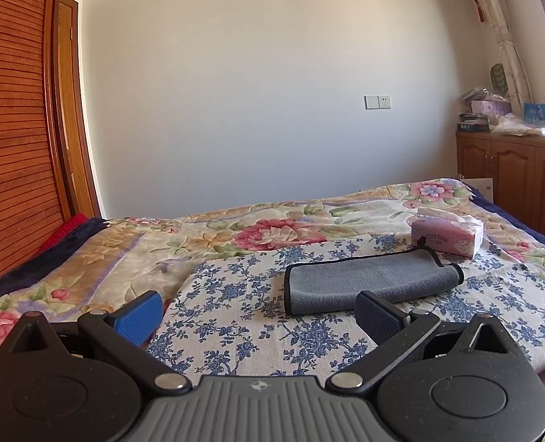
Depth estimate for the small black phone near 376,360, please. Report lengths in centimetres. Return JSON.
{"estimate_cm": null}
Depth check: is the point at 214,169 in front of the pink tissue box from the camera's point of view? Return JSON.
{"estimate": false}
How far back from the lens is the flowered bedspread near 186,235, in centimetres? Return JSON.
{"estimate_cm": 92.3}
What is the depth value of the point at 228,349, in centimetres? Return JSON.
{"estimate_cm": 36.5}
